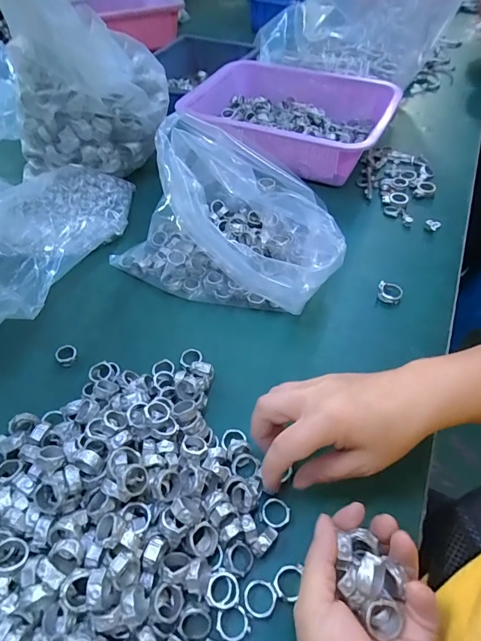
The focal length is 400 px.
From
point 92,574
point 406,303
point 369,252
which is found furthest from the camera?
point 369,252

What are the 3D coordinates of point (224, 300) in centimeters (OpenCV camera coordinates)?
(-1.8, -2.3, 45.5)

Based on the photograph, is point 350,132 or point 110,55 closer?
point 110,55

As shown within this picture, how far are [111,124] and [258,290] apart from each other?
0.30m

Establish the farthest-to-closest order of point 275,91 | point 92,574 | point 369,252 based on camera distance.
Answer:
point 275,91
point 369,252
point 92,574

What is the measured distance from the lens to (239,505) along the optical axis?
308mm

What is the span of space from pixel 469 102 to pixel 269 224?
524mm

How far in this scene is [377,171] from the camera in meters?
0.61

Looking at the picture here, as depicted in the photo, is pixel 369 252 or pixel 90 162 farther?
pixel 90 162

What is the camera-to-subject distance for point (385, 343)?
0.42m

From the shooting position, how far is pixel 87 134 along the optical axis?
516 millimetres

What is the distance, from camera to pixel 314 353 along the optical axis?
417 millimetres

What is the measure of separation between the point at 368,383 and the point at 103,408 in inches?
8.68

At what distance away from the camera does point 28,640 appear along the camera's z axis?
248mm

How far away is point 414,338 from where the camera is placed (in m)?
0.42

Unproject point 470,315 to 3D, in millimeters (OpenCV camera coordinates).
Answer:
(642, -14, 1117)

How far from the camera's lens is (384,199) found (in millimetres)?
568

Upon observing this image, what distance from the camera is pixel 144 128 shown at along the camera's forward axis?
1.770 feet

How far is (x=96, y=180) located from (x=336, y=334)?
381mm

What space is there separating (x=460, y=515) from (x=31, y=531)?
0.34m

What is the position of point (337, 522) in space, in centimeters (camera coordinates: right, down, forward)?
(6.5, 13.5, 26.8)

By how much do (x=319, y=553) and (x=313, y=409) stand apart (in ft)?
0.29

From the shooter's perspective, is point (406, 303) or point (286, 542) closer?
point (286, 542)
